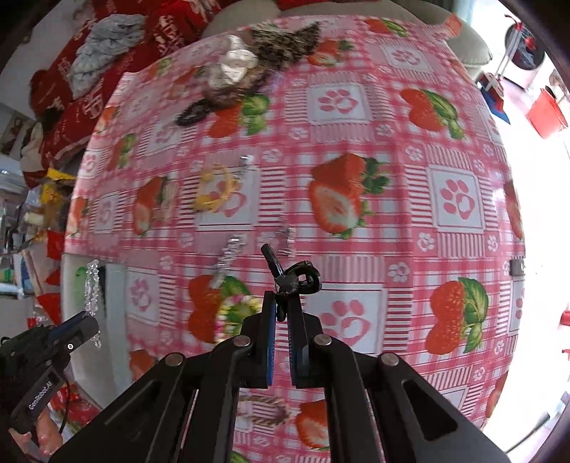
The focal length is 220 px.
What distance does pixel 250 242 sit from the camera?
21.8cm

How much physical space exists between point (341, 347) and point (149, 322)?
0.868 feet

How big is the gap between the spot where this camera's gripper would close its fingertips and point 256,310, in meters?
0.085

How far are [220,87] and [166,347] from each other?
363 millimetres

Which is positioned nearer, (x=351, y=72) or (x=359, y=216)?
(x=359, y=216)

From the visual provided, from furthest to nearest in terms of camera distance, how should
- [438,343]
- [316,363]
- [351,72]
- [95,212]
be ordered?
[95,212]
[351,72]
[438,343]
[316,363]

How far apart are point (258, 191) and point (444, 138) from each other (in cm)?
23.0

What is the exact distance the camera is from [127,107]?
1.110 feet

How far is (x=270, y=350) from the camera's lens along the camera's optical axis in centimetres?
7.6

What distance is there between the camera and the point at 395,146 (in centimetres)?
19.4

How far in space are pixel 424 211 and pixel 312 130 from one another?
0.147 metres

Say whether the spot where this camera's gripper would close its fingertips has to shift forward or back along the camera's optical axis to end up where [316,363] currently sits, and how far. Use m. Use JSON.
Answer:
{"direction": "back", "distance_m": 0.059}

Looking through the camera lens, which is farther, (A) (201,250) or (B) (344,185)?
(A) (201,250)

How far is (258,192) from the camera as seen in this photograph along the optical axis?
0.735ft

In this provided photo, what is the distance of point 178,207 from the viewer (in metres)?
0.248

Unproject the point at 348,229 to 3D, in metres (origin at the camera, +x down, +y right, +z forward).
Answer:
(-0.013, 0.064, 0.196)

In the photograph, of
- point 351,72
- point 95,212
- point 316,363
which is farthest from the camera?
point 95,212

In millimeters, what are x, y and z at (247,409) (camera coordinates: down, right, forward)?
(189, -37, 194)

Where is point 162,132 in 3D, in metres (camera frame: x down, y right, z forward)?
(-0.177, -0.187, 0.282)

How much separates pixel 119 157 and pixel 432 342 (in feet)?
1.763

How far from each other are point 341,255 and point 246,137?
0.174 m

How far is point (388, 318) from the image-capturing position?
0.579 feet

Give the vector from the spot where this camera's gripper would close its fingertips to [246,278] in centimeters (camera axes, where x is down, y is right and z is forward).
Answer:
(-0.1, -3.4, 8.5)

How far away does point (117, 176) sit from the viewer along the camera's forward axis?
0.977 feet

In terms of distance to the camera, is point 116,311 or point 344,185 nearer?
point 344,185

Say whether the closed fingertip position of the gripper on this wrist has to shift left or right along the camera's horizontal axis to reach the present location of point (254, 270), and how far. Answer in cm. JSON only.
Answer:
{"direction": "left", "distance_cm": 2.5}

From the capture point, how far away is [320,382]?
0.064 m
